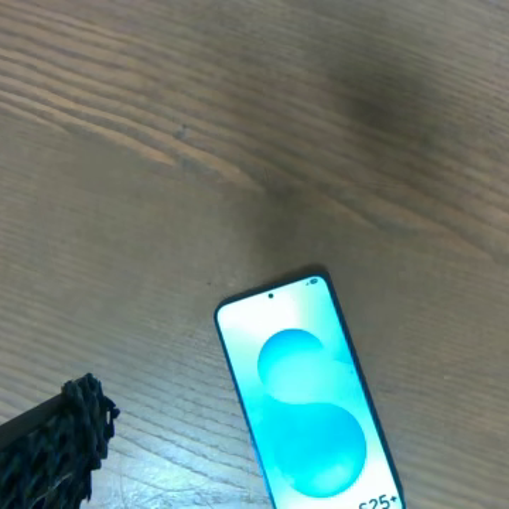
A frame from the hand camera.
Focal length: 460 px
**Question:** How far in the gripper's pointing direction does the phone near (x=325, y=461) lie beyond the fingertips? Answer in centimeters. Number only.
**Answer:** 12.1

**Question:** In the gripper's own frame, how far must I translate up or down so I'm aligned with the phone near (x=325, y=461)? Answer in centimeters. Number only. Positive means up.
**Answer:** -15.9

